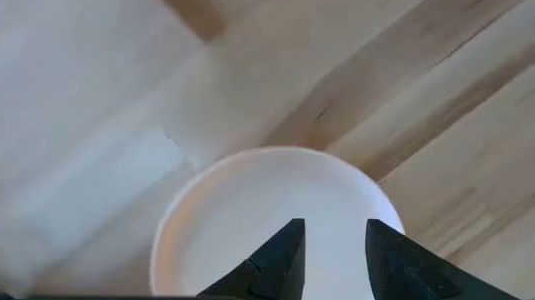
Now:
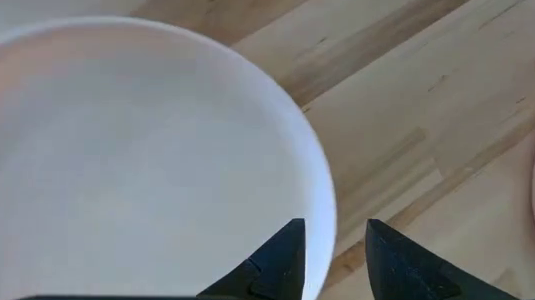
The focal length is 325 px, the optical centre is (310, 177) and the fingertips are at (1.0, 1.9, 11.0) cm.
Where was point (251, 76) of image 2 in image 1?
[338, 168]
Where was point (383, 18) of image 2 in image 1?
[437, 109]
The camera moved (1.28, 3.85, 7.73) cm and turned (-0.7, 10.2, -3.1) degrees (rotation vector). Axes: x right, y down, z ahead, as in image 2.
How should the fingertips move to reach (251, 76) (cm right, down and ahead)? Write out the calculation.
Match in image 1: (338, 168)
Lens distortion: small
With the camera's turn undone = (338, 168) rotated by (0.7, -10.2, 3.1) degrees = (281, 164)
Disparity in y = 164 - 76 = 88 px
Pixels from centre = 164 - 177 = -13 px
Depth = (focal length * move down - pixels from centre * move ahead) / disparity = (325 * 3.85 - (-13) * 7.73) / 88 = (1251.25 - (-100.49)) / 88 = 1351.74 / 88 = 15.4 cm
Right of the camera = (x - centre x) * depth / focal length = (251 - 310) * 15.4 / 325 = -2.8 cm
Down from the camera = (y - centre y) * depth / focal length = (76 - 177) * 15.4 / 325 = -4.8 cm
Offset = (right, down, depth) - fingertips = (-2.8, -4.8, 15.4) - (1.0, 1.9, 11.0) = (-3.8, -6.7, 4.4) cm
Between the fingers? no
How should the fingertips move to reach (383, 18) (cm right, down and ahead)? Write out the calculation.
Match in image 1: (437, 109)
Lens distortion: small
With the camera's turn undone = (437, 109) rotated by (0.7, -10.2, 3.1) degrees = (378, 114)
Disparity in y = 114 - 18 = 96 px
Pixels from centre = 114 - 177 = -63 px
Depth = (focal length * move down - pixels from centre * move ahead) / disparity = (325 * 3.85 - (-63) * 7.73) / 96 = (1251.25 - (-486.99)) / 96 = 1738.24 / 96 = 18.1 cm
Right of the camera = (x - centre x) * depth / focal length = (383 - 310) * 18.1 / 325 = 4.1 cm
Down from the camera = (y - centre y) * depth / focal length = (18 - 177) * 18.1 / 325 = -8.9 cm
Offset = (right, down, depth) - fingertips = (4.1, -8.9, 18.1) - (1.0, 1.9, 11.0) = (3.1, -10.8, 7.1) cm
Between the fingers? no
